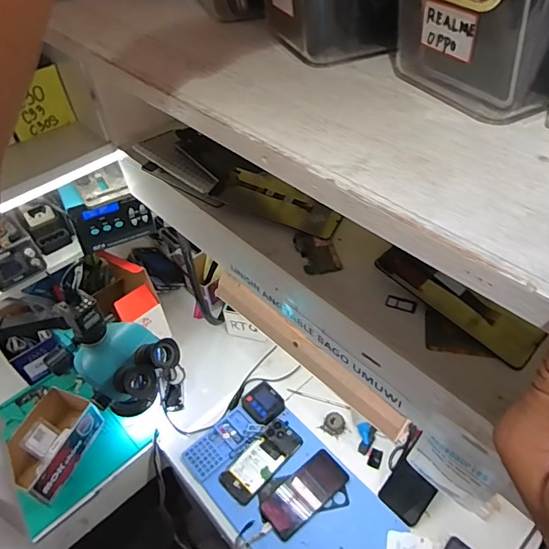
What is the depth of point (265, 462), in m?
0.86
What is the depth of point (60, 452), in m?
0.84
